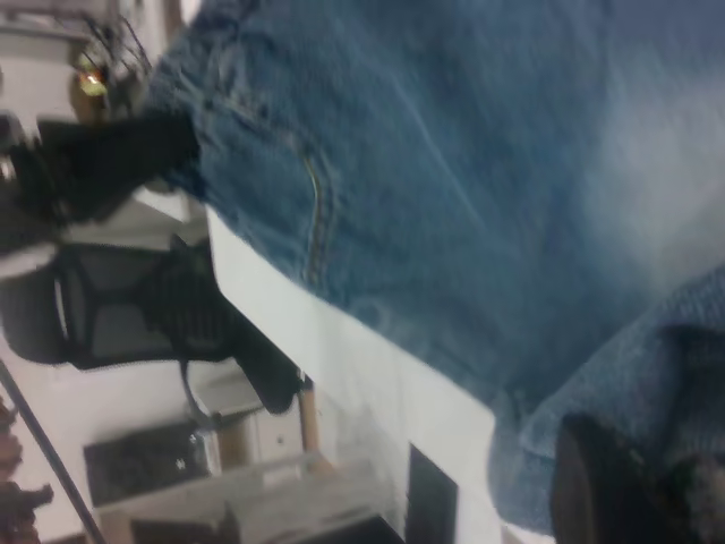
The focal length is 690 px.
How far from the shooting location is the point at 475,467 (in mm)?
392

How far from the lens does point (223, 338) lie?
92.93 inches

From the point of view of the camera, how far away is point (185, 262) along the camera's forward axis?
2.13 m

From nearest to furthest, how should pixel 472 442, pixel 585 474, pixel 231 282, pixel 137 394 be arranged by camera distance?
1. pixel 585 474
2. pixel 472 442
3. pixel 231 282
4. pixel 137 394

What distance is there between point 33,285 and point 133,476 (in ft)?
7.79

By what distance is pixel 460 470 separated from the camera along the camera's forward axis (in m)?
0.41

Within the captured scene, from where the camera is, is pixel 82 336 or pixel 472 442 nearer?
pixel 472 442

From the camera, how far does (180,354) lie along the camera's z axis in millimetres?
2321

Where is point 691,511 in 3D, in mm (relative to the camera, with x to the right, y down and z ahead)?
(55, 38, 114)

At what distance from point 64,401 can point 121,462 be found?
0.54 metres

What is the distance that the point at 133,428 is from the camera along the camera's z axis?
3957 mm

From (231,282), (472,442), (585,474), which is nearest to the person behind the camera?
(585,474)

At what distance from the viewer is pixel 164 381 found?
3.93 metres

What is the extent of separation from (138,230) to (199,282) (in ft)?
0.80

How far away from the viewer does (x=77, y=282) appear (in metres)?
2.06

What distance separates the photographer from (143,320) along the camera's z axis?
2.20 metres

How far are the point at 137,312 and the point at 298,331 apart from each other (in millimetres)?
1645

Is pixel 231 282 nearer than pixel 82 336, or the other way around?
pixel 231 282

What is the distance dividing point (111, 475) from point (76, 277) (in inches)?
91.54

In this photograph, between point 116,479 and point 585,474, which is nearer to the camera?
point 585,474

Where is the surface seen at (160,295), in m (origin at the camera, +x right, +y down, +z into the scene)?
(-0.615, 0.054, 2.173)

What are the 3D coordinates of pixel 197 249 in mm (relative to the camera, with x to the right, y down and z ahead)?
(-491, -88, 2139)

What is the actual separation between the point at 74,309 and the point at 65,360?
0.586 feet
